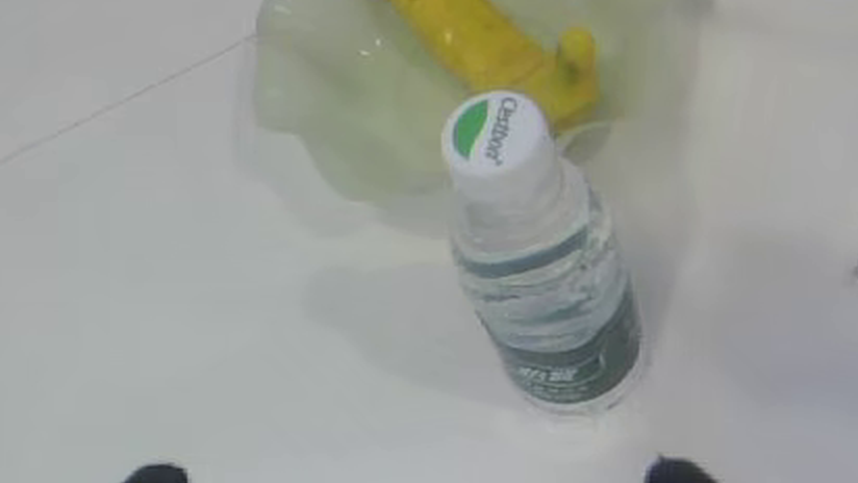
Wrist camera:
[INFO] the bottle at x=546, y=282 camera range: 34.1cm
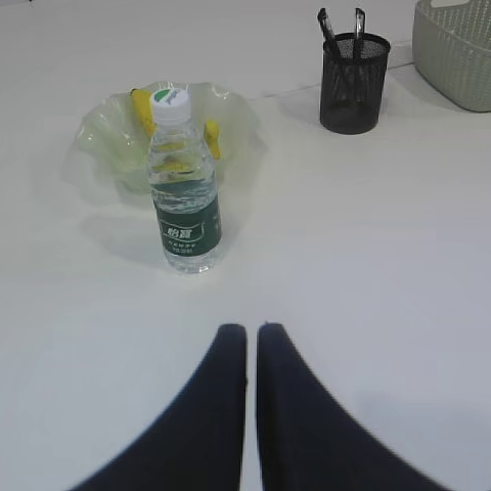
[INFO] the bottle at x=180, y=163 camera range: 41.0cm
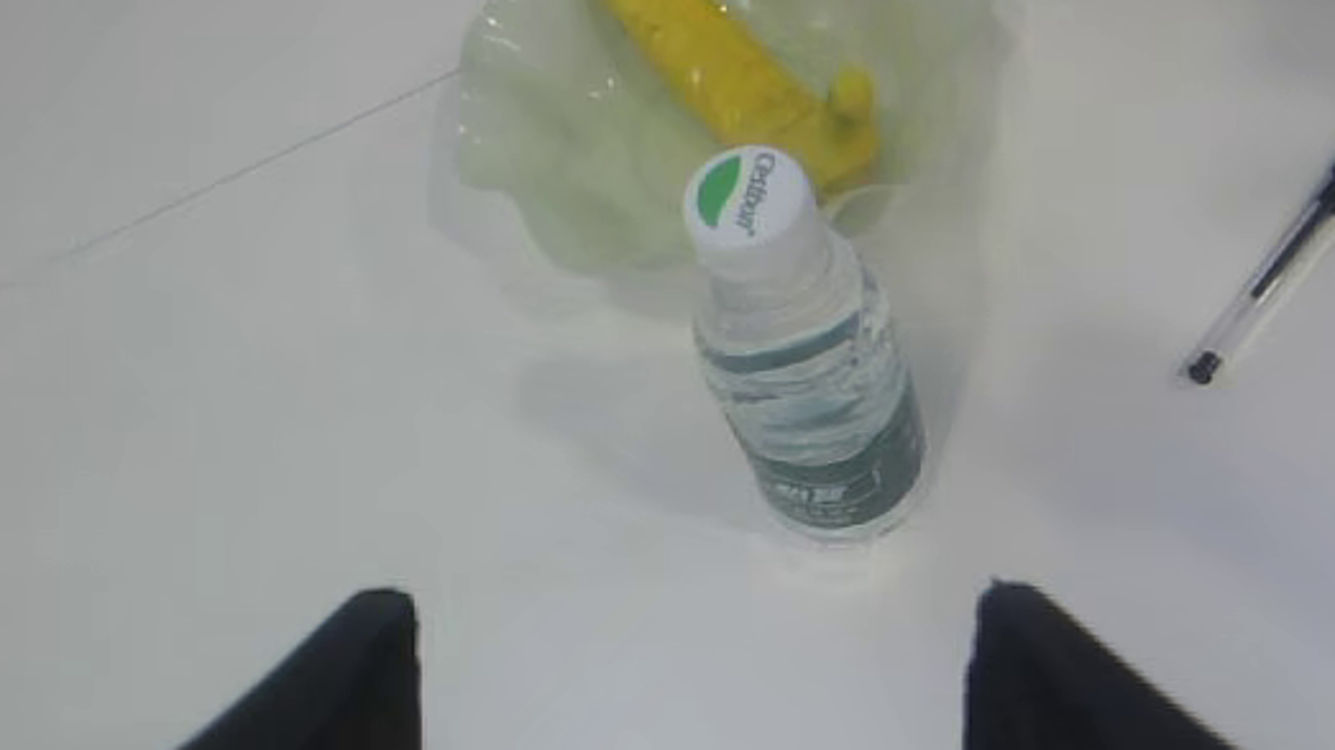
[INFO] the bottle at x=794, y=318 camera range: 32.6cm
